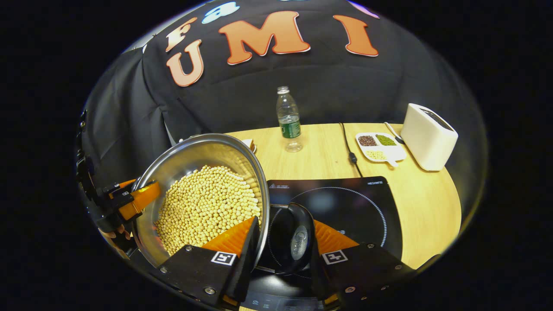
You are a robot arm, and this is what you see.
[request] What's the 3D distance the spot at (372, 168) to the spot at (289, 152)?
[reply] Approximately 10.6 in.
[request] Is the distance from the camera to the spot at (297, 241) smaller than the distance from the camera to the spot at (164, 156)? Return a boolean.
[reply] True
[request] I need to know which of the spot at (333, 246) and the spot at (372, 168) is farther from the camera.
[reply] The spot at (372, 168).
